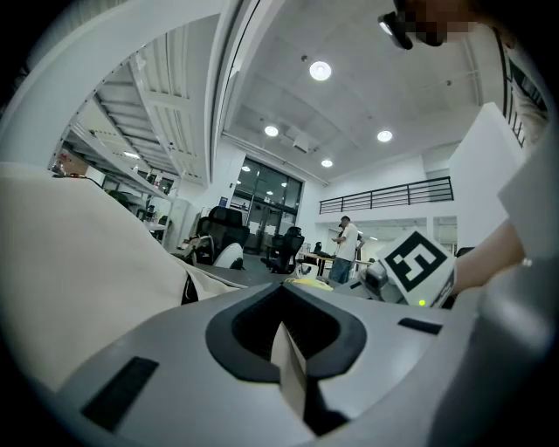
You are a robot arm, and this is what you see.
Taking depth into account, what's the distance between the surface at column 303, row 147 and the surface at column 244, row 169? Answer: 2.86m
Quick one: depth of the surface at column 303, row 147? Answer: 4.98m
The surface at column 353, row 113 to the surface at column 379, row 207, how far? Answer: 3.65m
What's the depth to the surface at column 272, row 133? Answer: 4.67m
